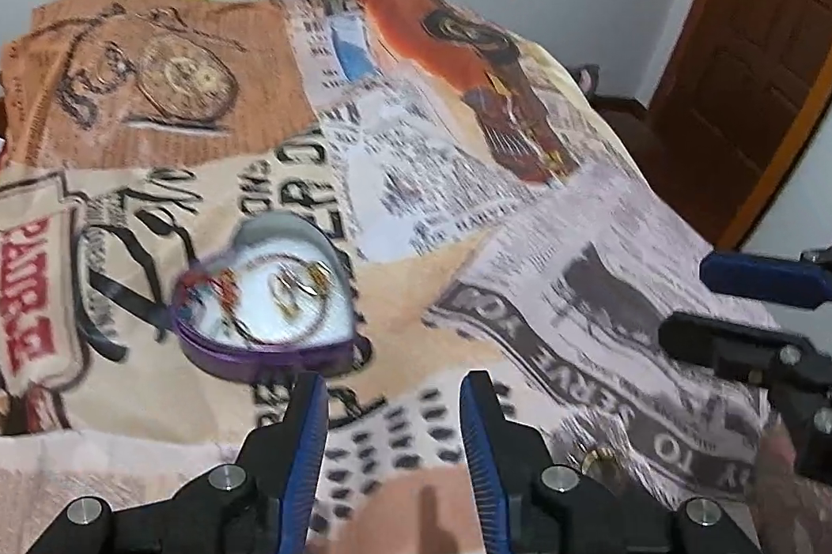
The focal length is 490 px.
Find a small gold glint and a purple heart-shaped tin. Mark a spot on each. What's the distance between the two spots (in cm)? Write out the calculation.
Small gold glint: at (602, 457), depth ≈ 20.2 cm
Purple heart-shaped tin: at (268, 299), depth ≈ 25.7 cm
Difference across the image ≈ 18.1 cm
Depth difference = 25.7 − 20.2 = 5.5 cm
Distance = √(difference across the image² + depth difference²) = √(18.1² + 5.5²) = 18.9 cm
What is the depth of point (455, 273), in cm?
29.4
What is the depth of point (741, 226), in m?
1.116
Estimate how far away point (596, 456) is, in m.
0.202
